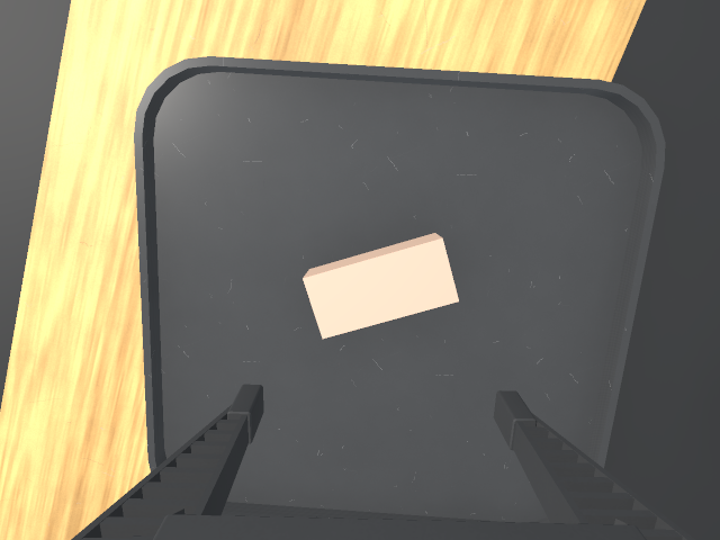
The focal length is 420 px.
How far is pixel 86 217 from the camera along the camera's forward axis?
0.729ft

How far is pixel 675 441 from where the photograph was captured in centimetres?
24.2

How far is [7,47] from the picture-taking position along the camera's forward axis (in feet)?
0.68

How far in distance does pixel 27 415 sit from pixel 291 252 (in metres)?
0.19

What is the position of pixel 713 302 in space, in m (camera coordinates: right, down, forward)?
(0.191, 0.017, 0.225)

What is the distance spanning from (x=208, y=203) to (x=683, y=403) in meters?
0.29

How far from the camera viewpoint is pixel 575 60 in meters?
0.20

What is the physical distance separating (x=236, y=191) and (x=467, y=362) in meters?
0.15

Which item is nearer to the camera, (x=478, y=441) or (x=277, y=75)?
(x=277, y=75)

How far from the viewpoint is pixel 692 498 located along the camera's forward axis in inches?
9.79

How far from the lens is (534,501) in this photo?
24.6cm

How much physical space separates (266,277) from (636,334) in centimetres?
20.5

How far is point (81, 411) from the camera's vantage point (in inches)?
9.64

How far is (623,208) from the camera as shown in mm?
212

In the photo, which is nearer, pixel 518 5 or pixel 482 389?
pixel 518 5

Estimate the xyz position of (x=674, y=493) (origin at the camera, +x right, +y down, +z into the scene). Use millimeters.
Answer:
(187, 133, 248)
